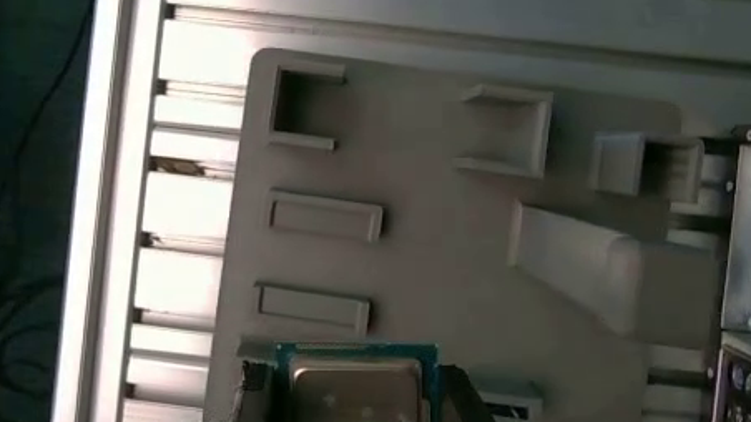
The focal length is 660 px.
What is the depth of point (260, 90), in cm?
33.4
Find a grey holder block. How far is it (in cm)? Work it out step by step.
Position in the image: (635, 165)
Opposite edges: (591, 158), (700, 171)
Size in pixels = √((700 - 591)² + (171 - 158)²) = 110 px
True size ≈ 4.9 cm
Distance from the camera = focal length × true size / size in pixels = 660 × 4.9 / 110 = 29.4 cm
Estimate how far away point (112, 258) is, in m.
0.343
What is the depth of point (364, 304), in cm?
32.0
